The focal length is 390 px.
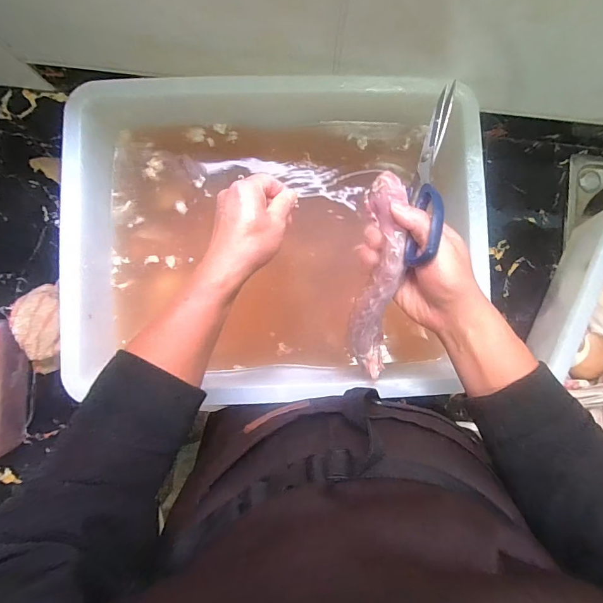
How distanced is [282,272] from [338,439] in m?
0.275

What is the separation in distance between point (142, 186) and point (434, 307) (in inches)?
16.01

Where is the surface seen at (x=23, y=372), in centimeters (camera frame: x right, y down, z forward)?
(-40.0, 10.0, 58.7)

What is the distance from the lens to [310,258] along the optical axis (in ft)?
1.724

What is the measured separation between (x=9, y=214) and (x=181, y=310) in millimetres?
432

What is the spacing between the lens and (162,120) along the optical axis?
1.644 ft

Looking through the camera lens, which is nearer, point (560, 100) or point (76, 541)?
point (76, 541)

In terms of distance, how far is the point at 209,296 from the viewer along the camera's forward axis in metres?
0.347

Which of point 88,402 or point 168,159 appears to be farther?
point 168,159

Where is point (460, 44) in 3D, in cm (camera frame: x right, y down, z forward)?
(17.2, -27.8, 39.7)

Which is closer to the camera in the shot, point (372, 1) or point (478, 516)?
point (478, 516)

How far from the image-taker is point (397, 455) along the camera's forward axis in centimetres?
29.3

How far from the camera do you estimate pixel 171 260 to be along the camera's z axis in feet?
1.728

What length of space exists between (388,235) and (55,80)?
1.741 feet

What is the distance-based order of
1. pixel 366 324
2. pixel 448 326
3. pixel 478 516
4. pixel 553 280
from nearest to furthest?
pixel 478 516
pixel 448 326
pixel 366 324
pixel 553 280

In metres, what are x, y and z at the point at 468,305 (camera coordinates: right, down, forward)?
(0.145, 0.003, 0.331)

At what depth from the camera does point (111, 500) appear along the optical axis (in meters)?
0.283

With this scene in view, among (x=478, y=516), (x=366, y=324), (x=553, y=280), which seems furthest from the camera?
(x=553, y=280)

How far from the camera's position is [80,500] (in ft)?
0.888

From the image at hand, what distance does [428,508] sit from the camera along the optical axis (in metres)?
0.238

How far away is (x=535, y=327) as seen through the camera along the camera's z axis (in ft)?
1.893

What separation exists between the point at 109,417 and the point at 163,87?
0.393 meters

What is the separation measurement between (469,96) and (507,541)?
45.5 cm
